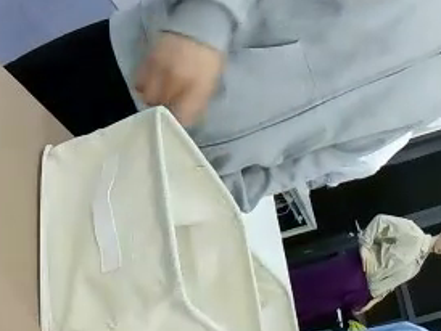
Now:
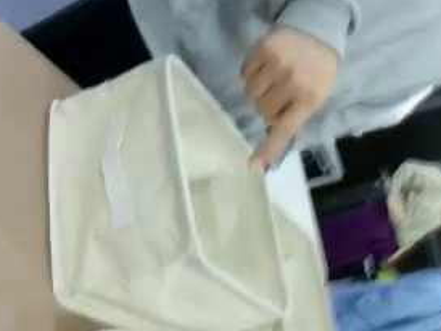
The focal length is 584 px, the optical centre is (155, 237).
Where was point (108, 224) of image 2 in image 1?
[97, 267]
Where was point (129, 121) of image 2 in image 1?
[120, 168]
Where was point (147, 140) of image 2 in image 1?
[137, 188]
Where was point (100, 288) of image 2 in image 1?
[87, 329]
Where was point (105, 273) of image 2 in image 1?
[92, 315]
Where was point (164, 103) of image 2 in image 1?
[155, 153]
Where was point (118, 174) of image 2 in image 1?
[108, 219]
